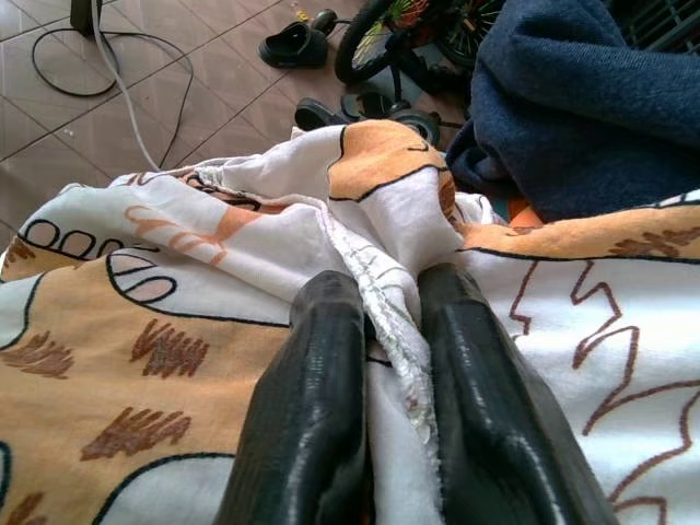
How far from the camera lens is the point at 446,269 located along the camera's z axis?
87 millimetres

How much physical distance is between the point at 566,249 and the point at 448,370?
45 mm

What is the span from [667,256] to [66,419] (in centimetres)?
12.0

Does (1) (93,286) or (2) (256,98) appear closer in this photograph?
(1) (93,286)

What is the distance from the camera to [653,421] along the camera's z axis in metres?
0.076

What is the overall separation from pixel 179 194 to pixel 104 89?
2.966ft

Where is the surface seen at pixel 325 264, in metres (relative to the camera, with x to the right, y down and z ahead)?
(-0.006, 0.002, 0.105)

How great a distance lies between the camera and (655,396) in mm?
77

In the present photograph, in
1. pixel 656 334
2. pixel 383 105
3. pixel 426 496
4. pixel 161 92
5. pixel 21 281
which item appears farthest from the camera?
pixel 383 105

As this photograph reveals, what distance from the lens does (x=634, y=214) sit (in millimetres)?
89

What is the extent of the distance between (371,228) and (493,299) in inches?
1.21

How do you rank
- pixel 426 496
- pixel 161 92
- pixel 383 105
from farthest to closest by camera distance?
pixel 383 105 → pixel 161 92 → pixel 426 496

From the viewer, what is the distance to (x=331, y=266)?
10.3cm

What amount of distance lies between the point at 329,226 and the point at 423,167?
2.5 cm

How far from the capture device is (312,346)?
2.49 inches

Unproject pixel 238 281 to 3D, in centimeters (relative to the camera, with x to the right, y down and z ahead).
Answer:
(-2.8, 0.6, 11.3)

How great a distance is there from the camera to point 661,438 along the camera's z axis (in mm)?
74

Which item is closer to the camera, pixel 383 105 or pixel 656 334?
pixel 656 334

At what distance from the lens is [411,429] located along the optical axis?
0.065 m

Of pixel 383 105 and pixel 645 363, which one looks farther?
pixel 383 105

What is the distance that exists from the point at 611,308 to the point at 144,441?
0.093m

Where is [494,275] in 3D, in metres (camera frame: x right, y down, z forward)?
(0.030, 0.004, 0.094)

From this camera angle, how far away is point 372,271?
3.28 inches
